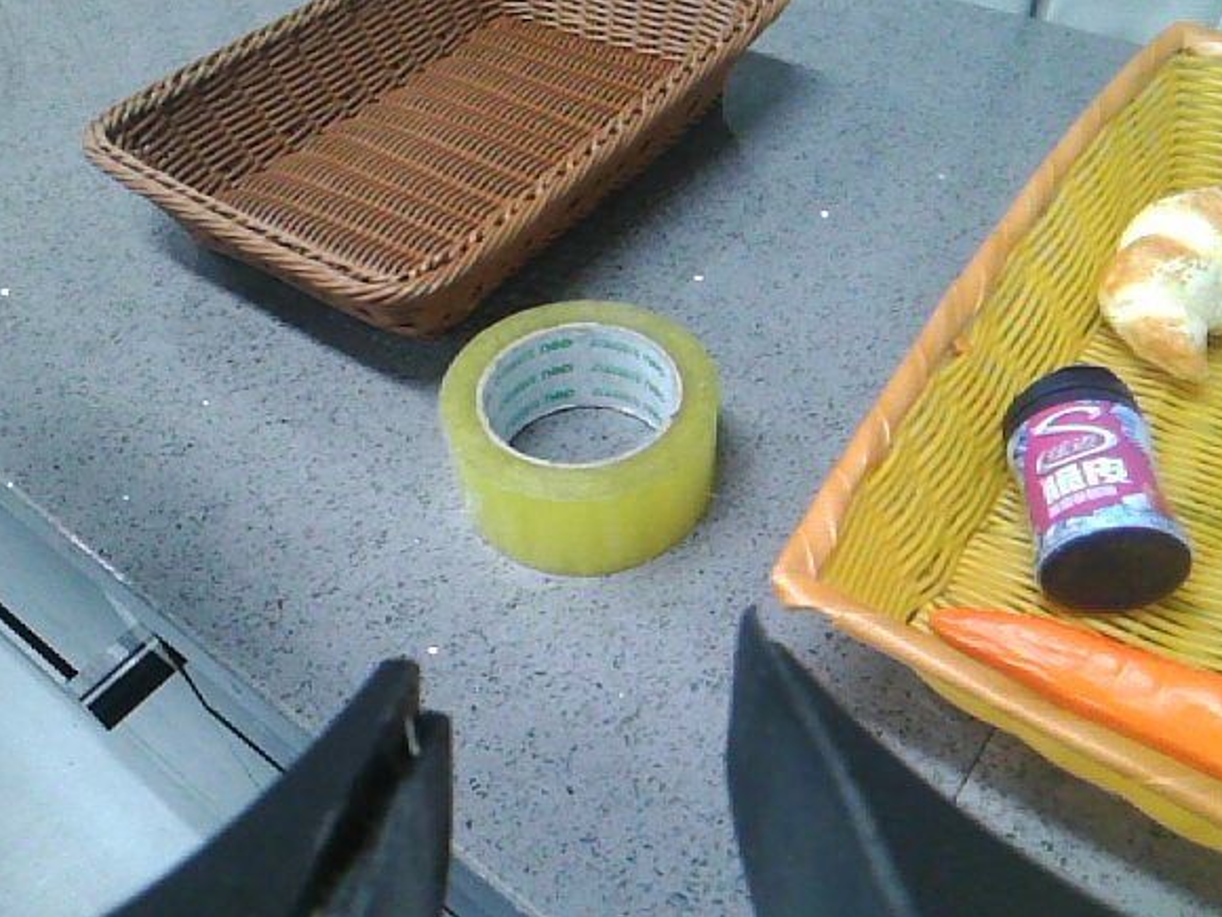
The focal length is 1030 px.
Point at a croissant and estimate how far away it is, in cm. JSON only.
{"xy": [1170, 294], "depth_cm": 42.4}
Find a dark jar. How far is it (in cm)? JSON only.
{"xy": [1113, 551], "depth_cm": 34.2}
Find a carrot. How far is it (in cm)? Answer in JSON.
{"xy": [1161, 700], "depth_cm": 31.5}
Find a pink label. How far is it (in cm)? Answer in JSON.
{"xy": [1081, 452], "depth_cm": 36.2}
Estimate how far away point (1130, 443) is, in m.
0.361
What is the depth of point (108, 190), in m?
0.616
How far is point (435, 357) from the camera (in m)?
0.500
